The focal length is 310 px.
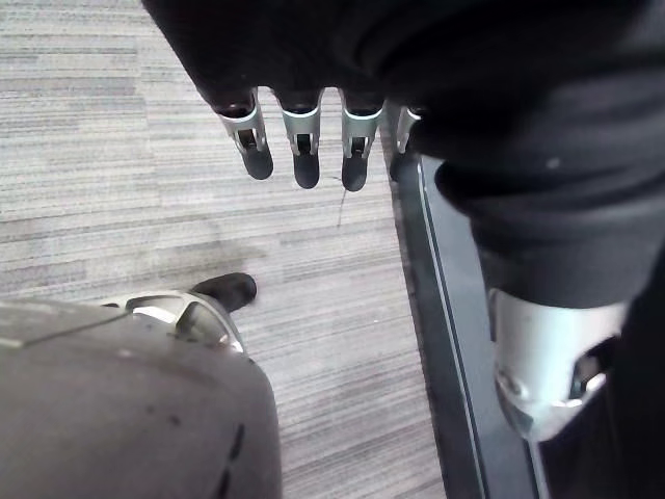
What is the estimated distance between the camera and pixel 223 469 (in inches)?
5.01

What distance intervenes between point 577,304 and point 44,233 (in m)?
0.69

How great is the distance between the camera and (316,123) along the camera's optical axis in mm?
146

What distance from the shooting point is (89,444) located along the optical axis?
0.10 meters

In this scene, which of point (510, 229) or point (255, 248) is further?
point (255, 248)

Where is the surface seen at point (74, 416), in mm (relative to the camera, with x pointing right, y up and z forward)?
(-86, -51, 101)

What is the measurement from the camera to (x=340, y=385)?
631 mm

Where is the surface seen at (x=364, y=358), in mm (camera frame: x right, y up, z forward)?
(47, -206, 650)

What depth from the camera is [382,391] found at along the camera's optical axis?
65.5cm

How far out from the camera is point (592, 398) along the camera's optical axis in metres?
0.08

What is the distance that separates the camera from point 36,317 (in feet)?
0.49

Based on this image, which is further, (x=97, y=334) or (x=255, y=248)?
(x=255, y=248)

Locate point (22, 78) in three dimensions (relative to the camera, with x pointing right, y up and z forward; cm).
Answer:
(-52.8, 29.7, 51.0)

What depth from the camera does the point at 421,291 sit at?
2.173 ft

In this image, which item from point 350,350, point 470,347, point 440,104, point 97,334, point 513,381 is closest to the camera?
point 440,104

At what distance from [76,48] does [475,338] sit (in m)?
0.87

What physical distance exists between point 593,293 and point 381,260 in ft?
2.02

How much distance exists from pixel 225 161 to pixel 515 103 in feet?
2.04

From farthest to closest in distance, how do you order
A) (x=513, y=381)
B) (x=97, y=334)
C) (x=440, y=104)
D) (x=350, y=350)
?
(x=350, y=350) > (x=97, y=334) > (x=513, y=381) > (x=440, y=104)

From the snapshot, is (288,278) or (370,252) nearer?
(288,278)

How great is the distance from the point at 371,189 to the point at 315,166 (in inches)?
20.60

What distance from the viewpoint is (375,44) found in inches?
2.49

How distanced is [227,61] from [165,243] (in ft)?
1.82
